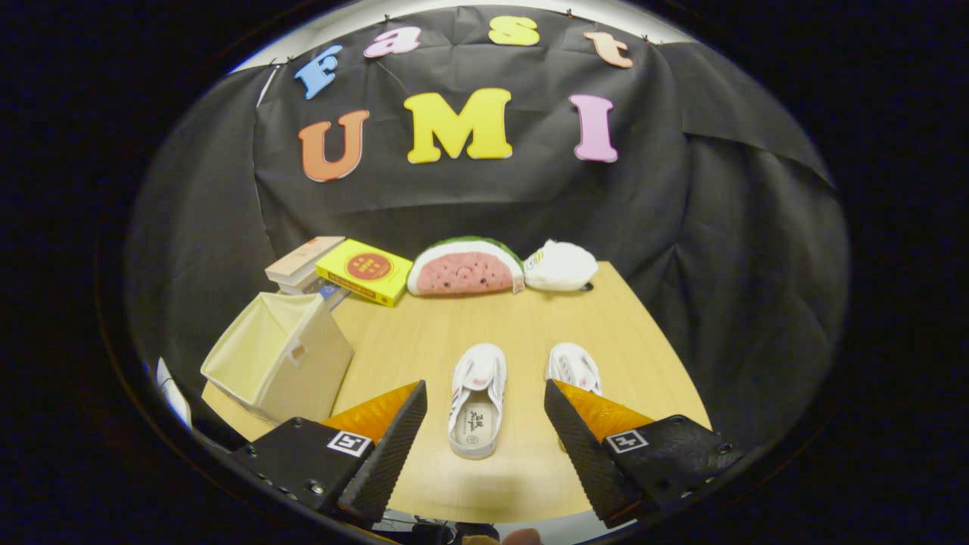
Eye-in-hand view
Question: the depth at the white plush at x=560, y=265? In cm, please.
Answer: 59 cm

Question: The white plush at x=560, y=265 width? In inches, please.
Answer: 8 in

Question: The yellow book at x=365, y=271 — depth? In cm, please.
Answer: 61 cm

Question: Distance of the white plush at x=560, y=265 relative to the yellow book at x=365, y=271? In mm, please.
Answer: 519 mm

